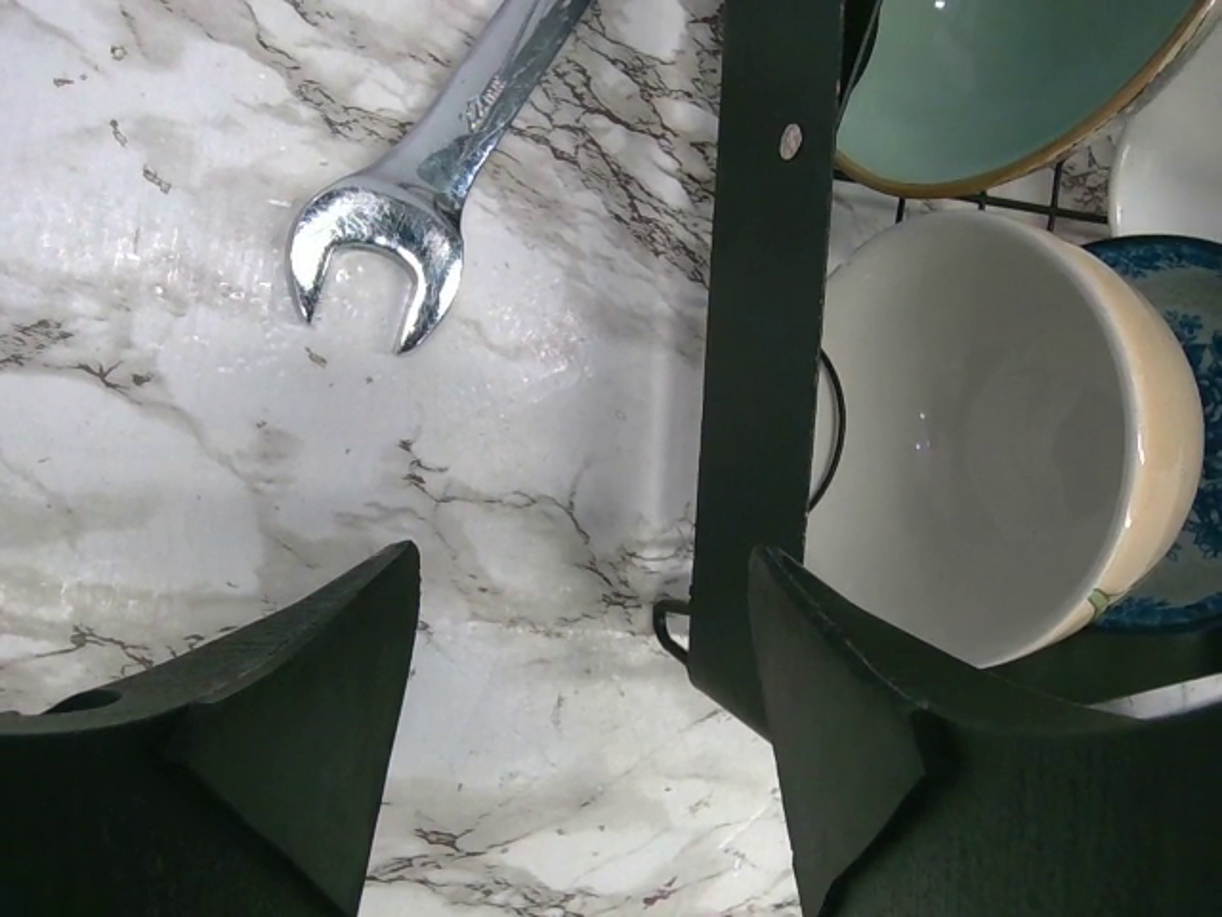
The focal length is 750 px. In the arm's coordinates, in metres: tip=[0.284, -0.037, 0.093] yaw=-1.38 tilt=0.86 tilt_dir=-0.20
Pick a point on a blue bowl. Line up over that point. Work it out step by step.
Blue bowl: pixel (1190, 597)
Spot straight below the gripper: (483, 505)
Error right in the picture ≈ 0.179 m
Error up in the picture ≈ -0.023 m
Picture right, in the arm's axes = (cos(yaw), sin(yaw)) = (cos(-1.38), sin(-1.38)) = (0.190, -0.982)
Picture up, in the arm's axes = (-sin(yaw), cos(yaw)) = (0.982, 0.190)
Move = error right × picture right + error up × picture up = 0.179 × (0.190, -0.982) + (-0.023) × (0.982, 0.190) = (0.011, -0.180) m
Goal = tip + move = (0.284, -0.037) + (0.011, -0.180) = (0.295, -0.217) m
Length of the move = √(0.011² + (-0.180)²) = 0.180 m
Lined up already (within 0.02 m)? 0.180 ≥ 0.02, so no
